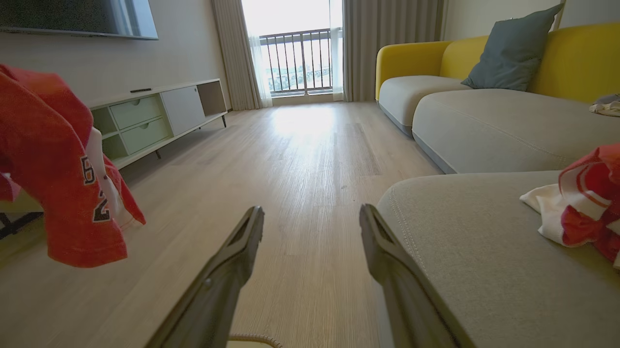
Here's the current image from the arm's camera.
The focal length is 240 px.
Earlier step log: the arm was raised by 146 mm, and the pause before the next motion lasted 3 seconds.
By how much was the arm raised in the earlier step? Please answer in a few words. 146 mm
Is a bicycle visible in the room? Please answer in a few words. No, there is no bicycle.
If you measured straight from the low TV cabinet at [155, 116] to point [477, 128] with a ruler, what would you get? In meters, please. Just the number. 1.82
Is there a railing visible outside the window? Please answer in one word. Yes
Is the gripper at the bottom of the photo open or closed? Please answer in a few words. The gripper is open.
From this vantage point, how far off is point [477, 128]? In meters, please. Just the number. 0.87
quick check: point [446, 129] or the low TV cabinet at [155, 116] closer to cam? point [446, 129]
